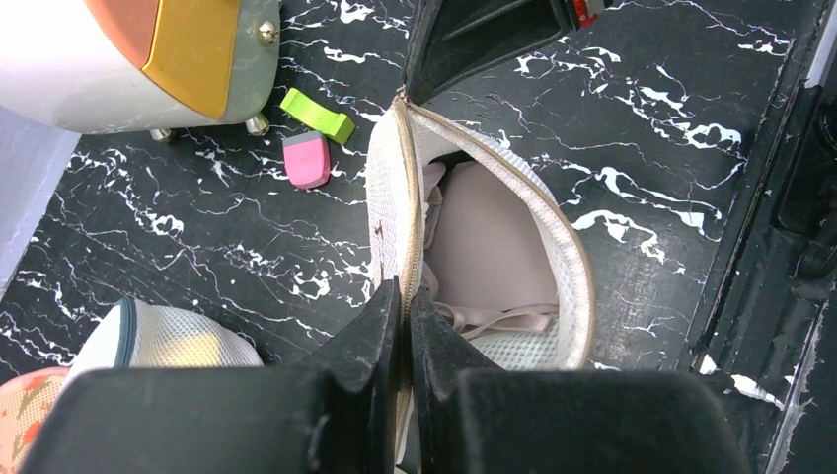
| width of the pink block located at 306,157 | 4.5 centimetres |
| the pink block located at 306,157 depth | 42.9 centimetres |
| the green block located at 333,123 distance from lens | 43.4 centimetres |
